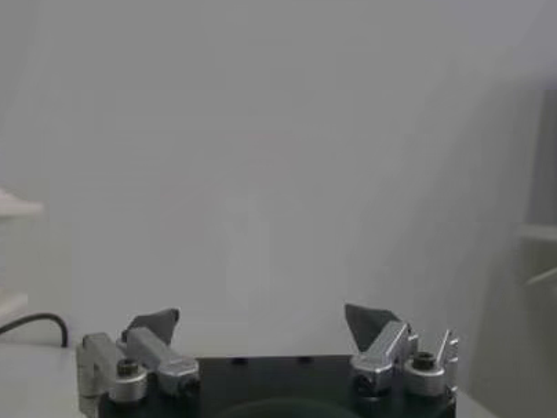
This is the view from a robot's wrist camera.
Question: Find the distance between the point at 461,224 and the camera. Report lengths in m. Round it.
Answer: It's about 0.63 meters away.

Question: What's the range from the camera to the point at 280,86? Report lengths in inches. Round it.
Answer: 23 inches.

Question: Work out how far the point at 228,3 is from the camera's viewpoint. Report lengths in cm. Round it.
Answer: 58 centimeters, roughly.

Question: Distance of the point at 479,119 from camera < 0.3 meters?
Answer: No.

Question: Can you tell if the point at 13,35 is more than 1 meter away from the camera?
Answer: No.

